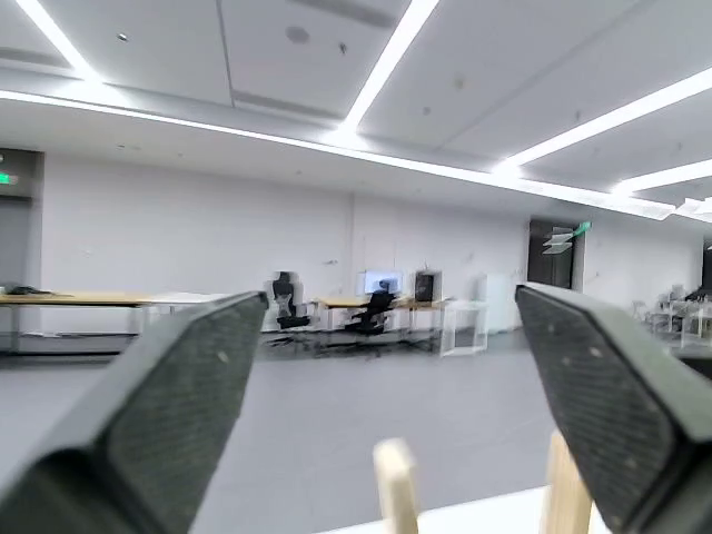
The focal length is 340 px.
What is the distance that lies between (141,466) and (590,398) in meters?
0.096

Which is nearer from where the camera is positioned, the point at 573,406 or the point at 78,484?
the point at 78,484

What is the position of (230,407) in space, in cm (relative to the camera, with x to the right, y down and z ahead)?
(-3.8, 3.3, 9.1)

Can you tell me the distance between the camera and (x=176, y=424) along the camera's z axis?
0.073 meters

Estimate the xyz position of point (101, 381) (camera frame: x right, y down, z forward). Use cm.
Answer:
(-5.3, 1.9, 6.6)

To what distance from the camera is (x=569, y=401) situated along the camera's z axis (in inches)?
3.37

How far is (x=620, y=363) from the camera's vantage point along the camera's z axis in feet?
0.232

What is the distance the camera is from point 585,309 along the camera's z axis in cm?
7.9

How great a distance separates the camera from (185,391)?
76 mm

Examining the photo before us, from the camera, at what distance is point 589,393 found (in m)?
0.079

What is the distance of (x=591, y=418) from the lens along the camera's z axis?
0.079 metres

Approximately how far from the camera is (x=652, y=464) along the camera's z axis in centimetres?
6.3

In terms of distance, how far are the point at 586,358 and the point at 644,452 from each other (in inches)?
0.81

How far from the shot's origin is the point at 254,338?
0.103 meters

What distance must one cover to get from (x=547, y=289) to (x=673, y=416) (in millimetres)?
41

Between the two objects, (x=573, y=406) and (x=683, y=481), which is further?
(x=573, y=406)

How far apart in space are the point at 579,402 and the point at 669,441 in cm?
2.2

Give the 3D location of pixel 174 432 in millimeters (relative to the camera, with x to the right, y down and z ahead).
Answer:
(-43, 32, 73)

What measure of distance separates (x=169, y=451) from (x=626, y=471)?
0.314ft
